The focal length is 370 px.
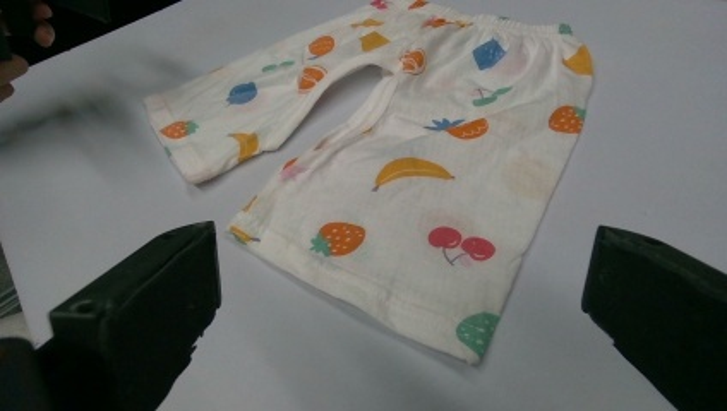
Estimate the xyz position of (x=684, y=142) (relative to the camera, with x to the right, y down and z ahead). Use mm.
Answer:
(180, -35, 207)

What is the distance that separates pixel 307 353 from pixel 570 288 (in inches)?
4.75

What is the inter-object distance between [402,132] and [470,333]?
141 mm

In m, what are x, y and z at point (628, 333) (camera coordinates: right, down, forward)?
(0.058, 0.028, 0.080)

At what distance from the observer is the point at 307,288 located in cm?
18.9

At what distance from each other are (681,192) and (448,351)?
0.478 feet

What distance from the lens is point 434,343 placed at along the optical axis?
15.8cm

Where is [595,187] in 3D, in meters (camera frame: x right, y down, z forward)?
(0.124, -0.010, 0.198)

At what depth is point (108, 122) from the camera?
33.8 centimetres

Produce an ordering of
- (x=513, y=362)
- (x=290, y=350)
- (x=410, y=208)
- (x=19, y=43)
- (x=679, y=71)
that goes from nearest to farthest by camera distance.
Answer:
1. (x=513, y=362)
2. (x=290, y=350)
3. (x=410, y=208)
4. (x=679, y=71)
5. (x=19, y=43)

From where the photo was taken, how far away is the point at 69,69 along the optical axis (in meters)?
0.435

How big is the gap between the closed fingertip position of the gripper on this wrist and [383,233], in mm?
90

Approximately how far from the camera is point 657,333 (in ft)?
0.243

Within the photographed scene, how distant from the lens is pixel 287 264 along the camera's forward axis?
7.83 inches

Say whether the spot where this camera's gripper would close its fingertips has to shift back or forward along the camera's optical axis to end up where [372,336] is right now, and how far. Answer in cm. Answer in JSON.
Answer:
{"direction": "forward", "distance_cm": 5.5}

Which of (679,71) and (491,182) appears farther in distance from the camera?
(679,71)

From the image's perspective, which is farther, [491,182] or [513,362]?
[491,182]

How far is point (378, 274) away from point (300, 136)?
13.2 centimetres

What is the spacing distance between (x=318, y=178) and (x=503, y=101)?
136mm

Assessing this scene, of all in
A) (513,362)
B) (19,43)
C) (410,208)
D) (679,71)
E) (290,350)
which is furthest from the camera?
(19,43)

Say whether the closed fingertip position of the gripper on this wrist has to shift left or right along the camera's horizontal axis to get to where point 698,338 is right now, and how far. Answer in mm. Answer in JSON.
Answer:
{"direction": "right", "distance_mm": 51}

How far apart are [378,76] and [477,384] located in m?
0.240

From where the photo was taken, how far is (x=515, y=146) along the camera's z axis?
0.737 ft

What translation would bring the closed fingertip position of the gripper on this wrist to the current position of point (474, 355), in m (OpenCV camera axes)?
(0.037, 0.055, 0.040)

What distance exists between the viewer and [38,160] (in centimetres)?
31.8

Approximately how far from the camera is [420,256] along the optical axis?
0.189 metres

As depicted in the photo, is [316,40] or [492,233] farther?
[316,40]
